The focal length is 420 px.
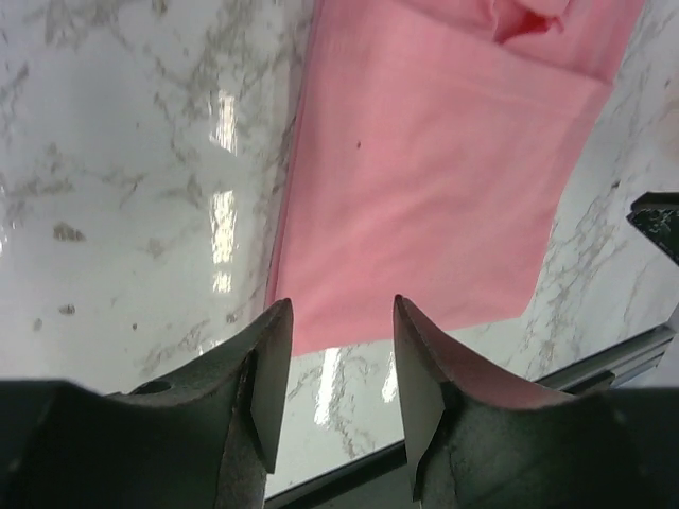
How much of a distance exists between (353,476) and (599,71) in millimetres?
355

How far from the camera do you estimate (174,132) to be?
158 mm

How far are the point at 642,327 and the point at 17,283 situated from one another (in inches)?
27.71

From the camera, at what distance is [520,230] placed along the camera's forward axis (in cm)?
29.6

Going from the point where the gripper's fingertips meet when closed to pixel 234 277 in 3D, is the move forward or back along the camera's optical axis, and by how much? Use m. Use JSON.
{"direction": "forward", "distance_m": 0.052}

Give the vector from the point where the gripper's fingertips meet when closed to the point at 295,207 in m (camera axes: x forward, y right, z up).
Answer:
(0.040, -0.021, 0.041)

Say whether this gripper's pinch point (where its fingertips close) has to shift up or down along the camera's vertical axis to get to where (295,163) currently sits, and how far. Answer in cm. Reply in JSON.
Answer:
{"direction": "up", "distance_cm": 5.9}

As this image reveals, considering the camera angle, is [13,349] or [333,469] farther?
[333,469]

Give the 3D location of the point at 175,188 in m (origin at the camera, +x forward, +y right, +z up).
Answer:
(0.168, -0.069, 0.028)

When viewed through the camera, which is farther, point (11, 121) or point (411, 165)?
point (411, 165)

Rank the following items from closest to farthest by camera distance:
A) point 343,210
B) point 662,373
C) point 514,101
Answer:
point 343,210 < point 514,101 < point 662,373

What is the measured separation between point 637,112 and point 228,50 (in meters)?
0.32

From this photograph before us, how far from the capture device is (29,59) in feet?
0.42

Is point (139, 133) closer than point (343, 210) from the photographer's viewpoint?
Yes

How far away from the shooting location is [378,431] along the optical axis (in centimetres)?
33.5

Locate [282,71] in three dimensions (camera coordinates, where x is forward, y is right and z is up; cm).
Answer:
(16.9, -2.6, 7.6)

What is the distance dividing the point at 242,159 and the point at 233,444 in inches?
5.23

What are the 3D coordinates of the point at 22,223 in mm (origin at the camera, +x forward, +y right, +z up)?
(146, -115, 12)

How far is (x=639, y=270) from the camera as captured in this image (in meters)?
0.48

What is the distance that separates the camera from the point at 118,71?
0.462 feet

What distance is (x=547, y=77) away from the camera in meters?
0.24

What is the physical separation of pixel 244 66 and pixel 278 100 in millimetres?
19

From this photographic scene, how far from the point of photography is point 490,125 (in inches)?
9.32

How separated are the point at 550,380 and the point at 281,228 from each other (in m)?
0.42

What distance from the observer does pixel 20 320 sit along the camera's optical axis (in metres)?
0.16

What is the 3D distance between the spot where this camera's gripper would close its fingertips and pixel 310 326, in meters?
0.09

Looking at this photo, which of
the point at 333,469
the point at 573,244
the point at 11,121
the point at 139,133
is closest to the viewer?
the point at 11,121
